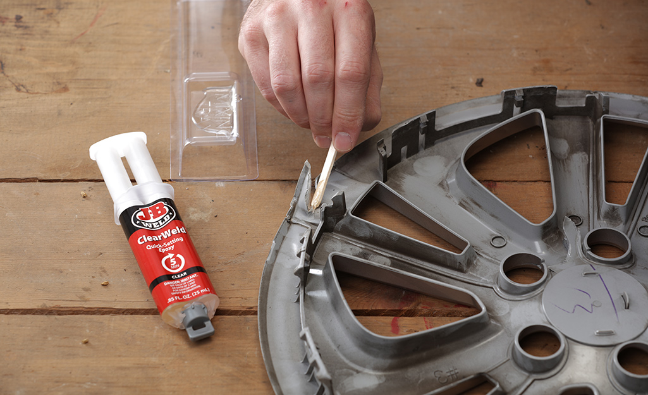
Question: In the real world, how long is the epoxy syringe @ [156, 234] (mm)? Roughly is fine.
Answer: 139 mm end to end.

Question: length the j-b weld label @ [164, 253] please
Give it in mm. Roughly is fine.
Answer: I'd guess 66 mm.

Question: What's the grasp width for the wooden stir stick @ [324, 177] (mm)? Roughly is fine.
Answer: About 6 mm across.

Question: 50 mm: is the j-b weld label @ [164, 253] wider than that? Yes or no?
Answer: no

